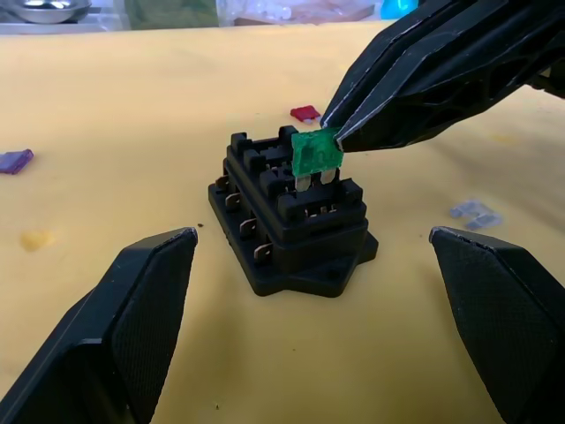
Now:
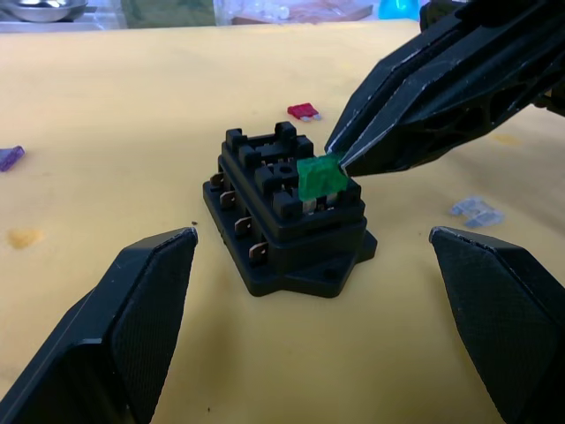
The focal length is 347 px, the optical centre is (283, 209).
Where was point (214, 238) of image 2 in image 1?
[219, 240]
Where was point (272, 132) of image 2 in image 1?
[276, 135]
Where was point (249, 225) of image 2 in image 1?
[254, 227]
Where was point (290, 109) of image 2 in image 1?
[292, 111]
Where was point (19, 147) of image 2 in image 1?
[29, 151]
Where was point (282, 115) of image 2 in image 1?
[286, 117]
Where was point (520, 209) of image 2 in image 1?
[519, 211]
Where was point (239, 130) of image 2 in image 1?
[244, 134]
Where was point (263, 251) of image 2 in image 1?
[268, 252]
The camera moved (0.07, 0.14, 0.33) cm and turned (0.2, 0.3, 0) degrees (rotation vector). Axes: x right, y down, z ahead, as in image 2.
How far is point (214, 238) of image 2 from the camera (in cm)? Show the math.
In image 1: (219, 240)
Lens distortion: small
Corrected for the turn = (219, 240) rotated by (-0.2, -0.3, 0) degrees = (217, 241)
Parallax in x = 217 - 214 = 3 px, too small to triangulate
Depth ≈ 14.3 cm
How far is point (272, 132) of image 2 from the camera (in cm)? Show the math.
In image 1: (276, 135)
Lens distortion: small
Corrected for the turn = (276, 135) rotated by (-0.2, -0.3, 0) degrees = (274, 136)
Parallax in y = 136 - 132 = 4 px, too small to triangulate
Depth ≈ 21.8 cm
